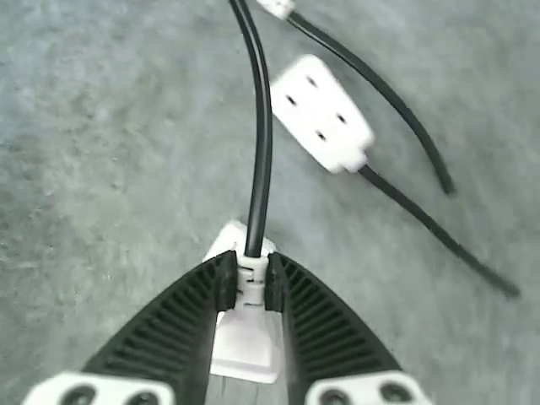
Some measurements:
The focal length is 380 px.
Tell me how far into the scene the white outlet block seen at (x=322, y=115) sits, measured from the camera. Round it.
Roughly 17 centimetres.
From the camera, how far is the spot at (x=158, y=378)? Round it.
8 centimetres, roughly.
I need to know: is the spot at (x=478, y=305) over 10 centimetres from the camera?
yes
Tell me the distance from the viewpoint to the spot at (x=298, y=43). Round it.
I'd say 18 centimetres.
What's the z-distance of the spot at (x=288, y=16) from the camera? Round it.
Looks like 18 centimetres.
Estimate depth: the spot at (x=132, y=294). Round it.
The camera is 21 centimetres from the spot at (x=132, y=294).
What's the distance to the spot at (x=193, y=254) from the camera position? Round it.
Estimated at 21 centimetres.
